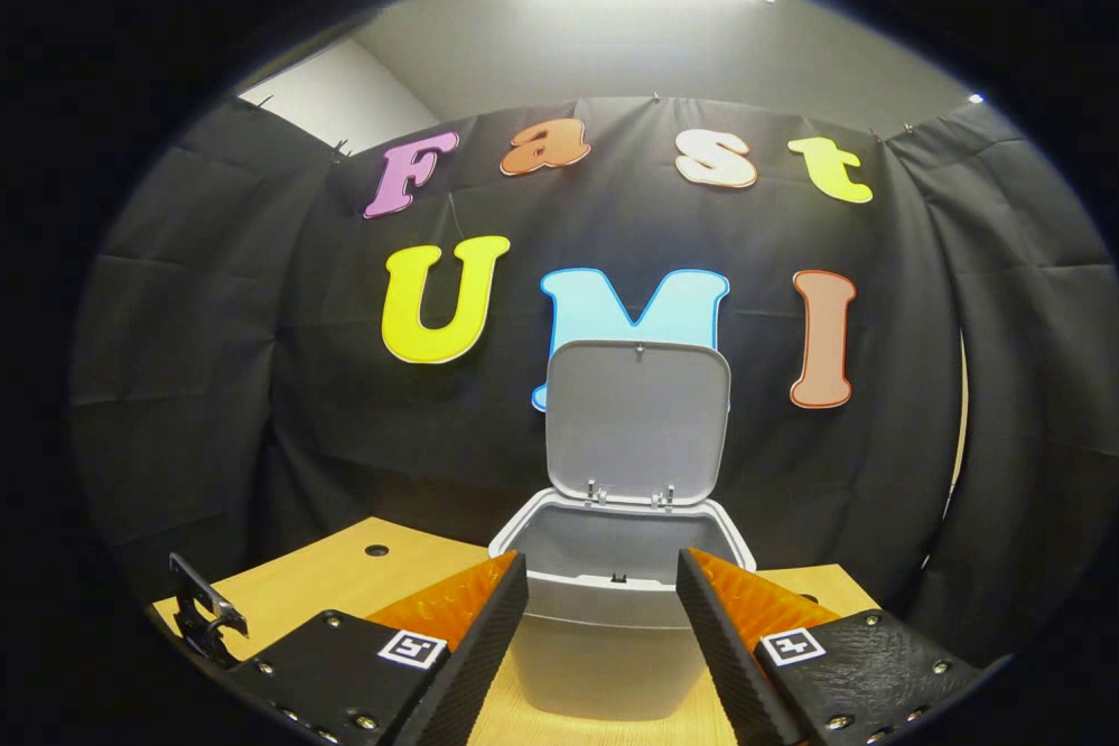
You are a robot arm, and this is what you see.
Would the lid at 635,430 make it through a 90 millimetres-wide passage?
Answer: Nope.
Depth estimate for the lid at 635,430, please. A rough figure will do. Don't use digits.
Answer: Three hundred seventy-eight millimetres.
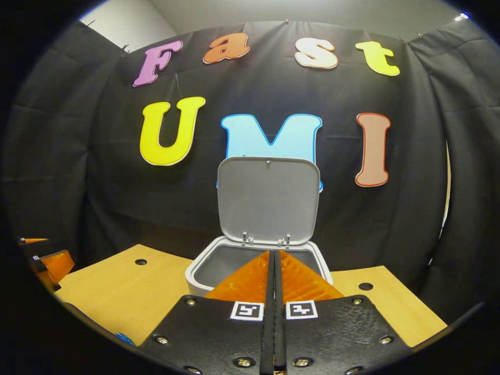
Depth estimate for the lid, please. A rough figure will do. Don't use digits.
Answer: Three hundred thirty-four millimetres.
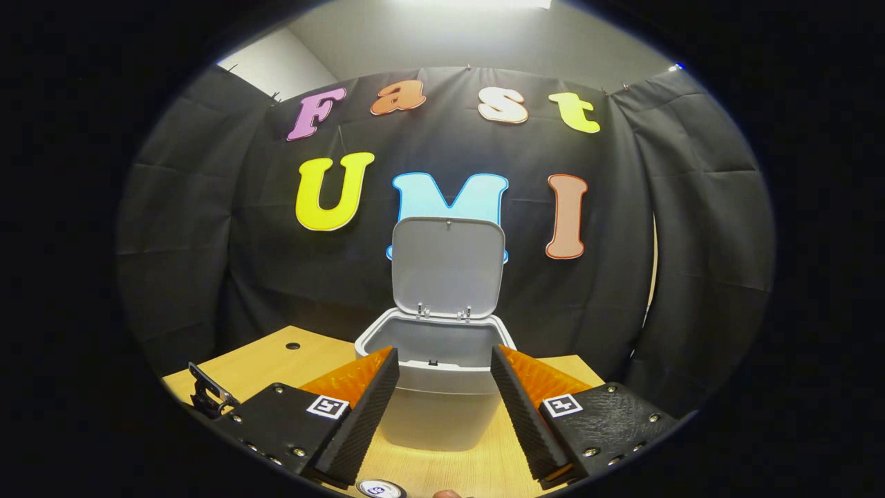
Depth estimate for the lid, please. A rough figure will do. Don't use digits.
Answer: Three hundred seventy-four millimetres.
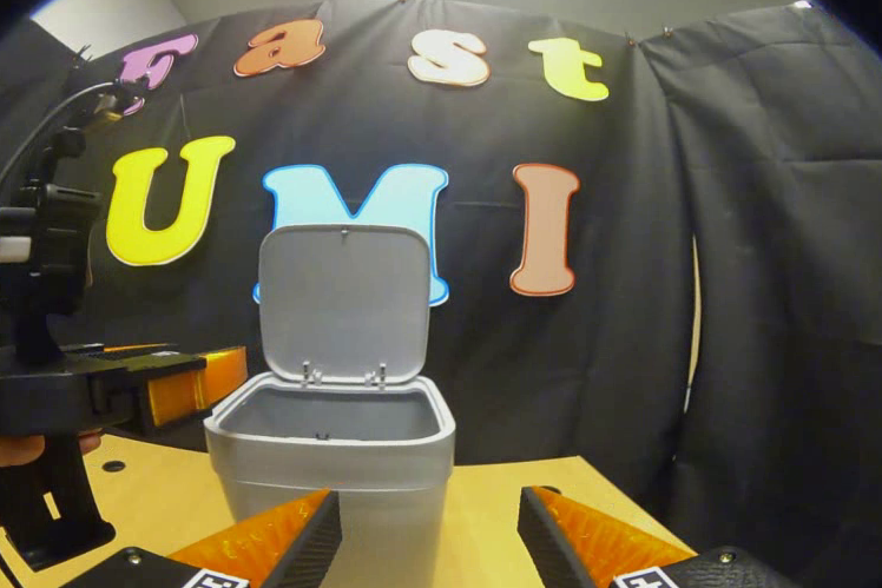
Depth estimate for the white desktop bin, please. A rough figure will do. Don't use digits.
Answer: Four hundred fifty-two millimetres.
